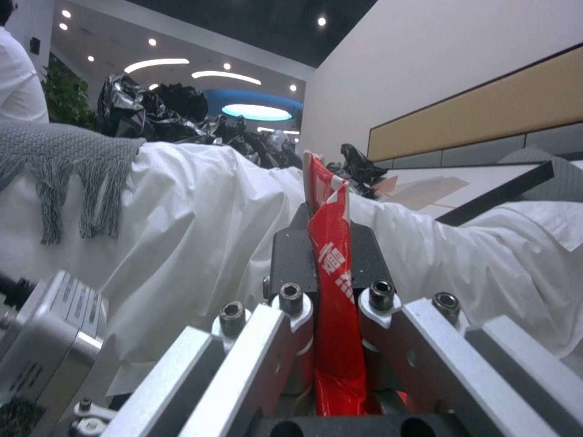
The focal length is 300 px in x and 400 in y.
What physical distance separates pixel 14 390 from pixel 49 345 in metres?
0.012

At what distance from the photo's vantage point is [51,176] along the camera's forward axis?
400mm

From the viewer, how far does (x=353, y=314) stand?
9.7 cm

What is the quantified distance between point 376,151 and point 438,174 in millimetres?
1304

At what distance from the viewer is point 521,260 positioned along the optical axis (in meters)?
0.578

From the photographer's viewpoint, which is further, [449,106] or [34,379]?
[449,106]

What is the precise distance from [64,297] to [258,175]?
14.82 inches

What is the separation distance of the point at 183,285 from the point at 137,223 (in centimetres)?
9.4

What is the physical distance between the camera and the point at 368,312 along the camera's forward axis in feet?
0.301

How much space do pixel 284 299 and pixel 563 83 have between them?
151.7 centimetres

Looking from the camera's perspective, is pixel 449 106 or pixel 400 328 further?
pixel 449 106

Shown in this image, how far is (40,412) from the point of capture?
9.3cm

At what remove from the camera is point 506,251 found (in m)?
0.588

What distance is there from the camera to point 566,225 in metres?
0.581

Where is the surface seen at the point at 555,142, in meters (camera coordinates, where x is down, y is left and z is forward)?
(-0.215, -1.012, 1.122)

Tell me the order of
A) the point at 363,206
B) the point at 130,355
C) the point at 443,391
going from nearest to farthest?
the point at 443,391, the point at 130,355, the point at 363,206

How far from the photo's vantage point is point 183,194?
1.394 feet

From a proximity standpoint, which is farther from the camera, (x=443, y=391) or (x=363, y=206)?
(x=363, y=206)

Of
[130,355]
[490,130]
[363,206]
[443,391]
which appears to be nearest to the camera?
[443,391]

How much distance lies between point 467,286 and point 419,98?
5.310ft

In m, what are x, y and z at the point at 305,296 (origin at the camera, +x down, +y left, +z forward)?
(0.020, -0.005, 0.097)

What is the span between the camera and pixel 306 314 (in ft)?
0.298

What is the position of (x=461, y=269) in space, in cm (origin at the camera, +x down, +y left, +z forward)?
(7.4, -31.8, 54.9)
